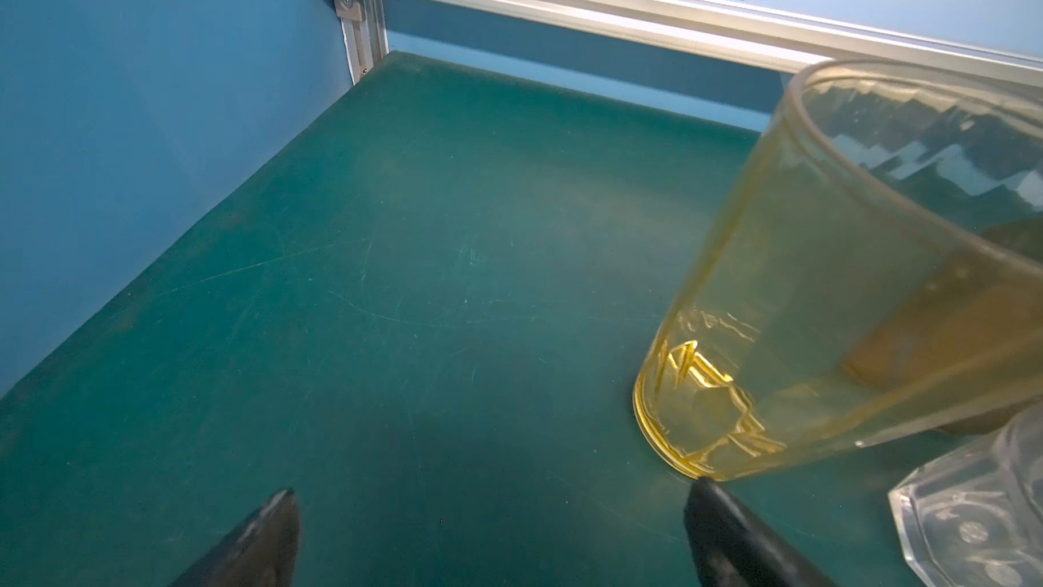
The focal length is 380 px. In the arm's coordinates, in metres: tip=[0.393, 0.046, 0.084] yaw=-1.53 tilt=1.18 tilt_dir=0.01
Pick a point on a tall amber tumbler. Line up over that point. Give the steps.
Tall amber tumbler: pixel (854, 325)
Spot straight below the gripper: (473, 551)
Offset right in the image ≈ 0.072 m
Offset up in the image ≈ 0.020 m
Image right, in the arm's axes = (cos(yaw), sin(yaw)) = (cos(-1.53), sin(-1.53)) = (0.041, -0.999)
Image up, in the arm's axes = (-sin(yaw), cos(yaw)) = (0.999, 0.041)
Move = offset right × image right + offset up × image up = 0.072 × (0.041, -0.999) + 0.020 × (0.999, 0.041) = (0.023, -0.071) m
New position = tip + move = (0.393, 0.046) + (0.023, -0.071) = (0.416, -0.025) m
Distance to move = √(0.023² + (-0.071)²) = 0.075 m
Lined up already (within 0.02 m)? 0.075 ≥ 0.02, so no
